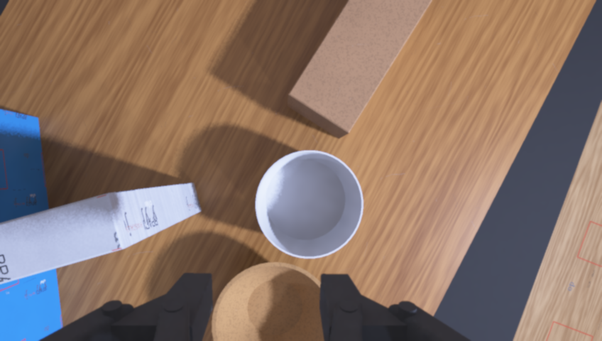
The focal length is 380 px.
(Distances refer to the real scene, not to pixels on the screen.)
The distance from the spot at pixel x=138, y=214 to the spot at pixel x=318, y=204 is 163 millimetres.
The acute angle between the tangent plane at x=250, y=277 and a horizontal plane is 61 degrees.
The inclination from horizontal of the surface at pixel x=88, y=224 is 0 degrees.
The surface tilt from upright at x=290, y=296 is 90 degrees.
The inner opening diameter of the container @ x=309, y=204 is 75 millimetres.
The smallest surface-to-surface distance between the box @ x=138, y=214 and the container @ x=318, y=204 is 48 millimetres.
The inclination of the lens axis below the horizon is 87 degrees.
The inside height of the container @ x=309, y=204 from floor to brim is 44 millimetres.
